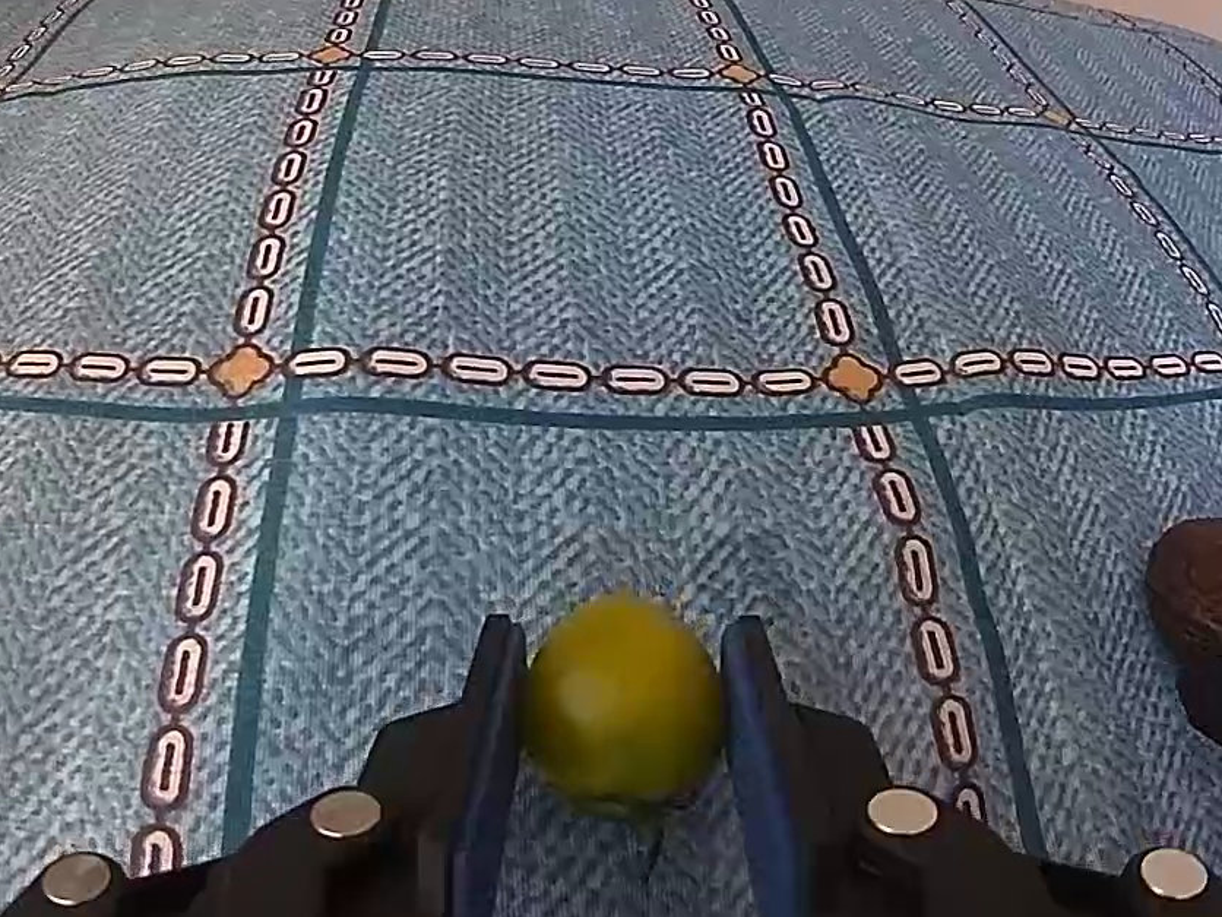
After a horizontal flip (left swapped with right), which half of the image would the part of the blue checked cloth seen at [94, 421] be in, right or left?

Right.

If you cut the picture in two and binned the half without the part of the blue checked cloth seen at [94, 421], which half, left or right, did you bin?

Right.

